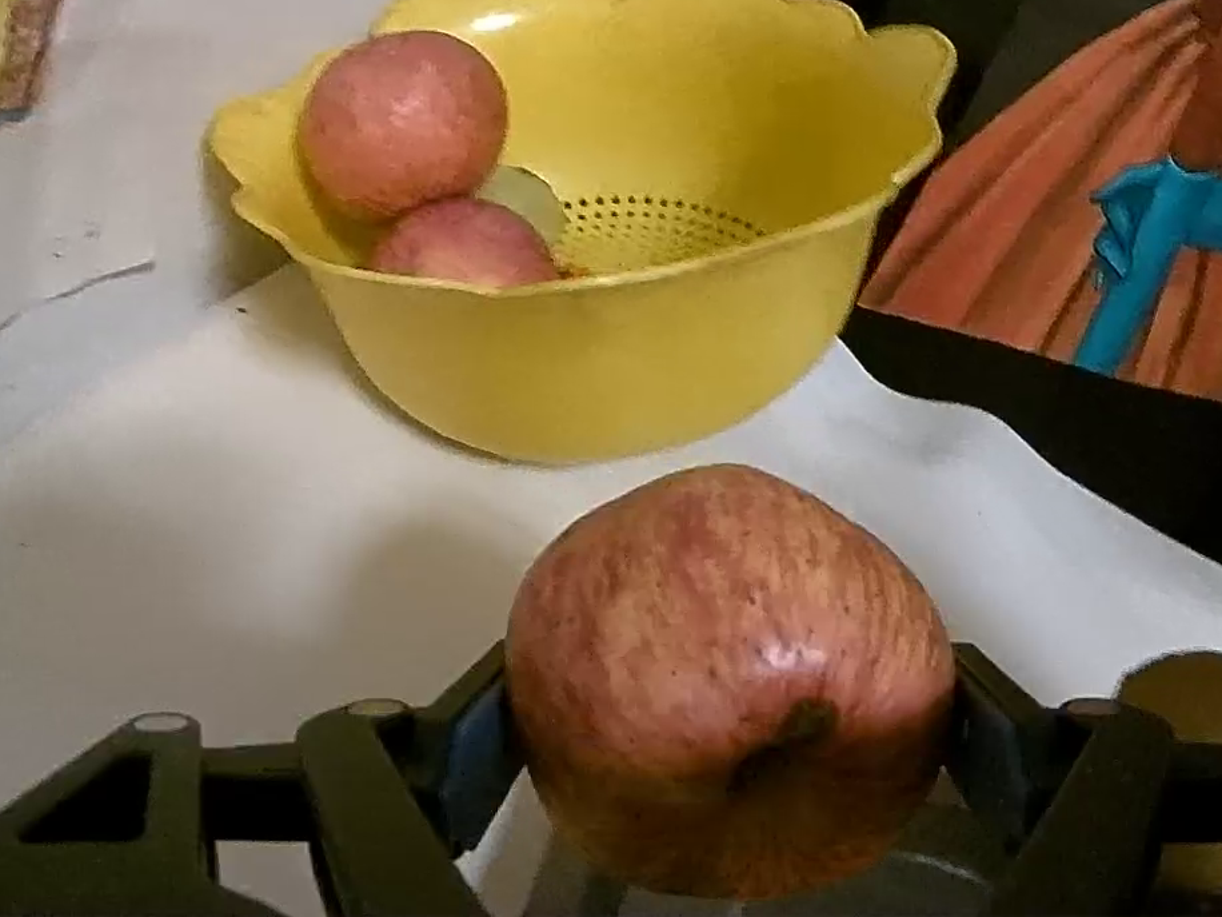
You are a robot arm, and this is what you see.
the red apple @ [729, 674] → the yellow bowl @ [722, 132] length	0.278 metres.
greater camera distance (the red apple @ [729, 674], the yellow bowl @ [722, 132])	The yellow bowl.
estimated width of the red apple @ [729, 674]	0.059 metres.
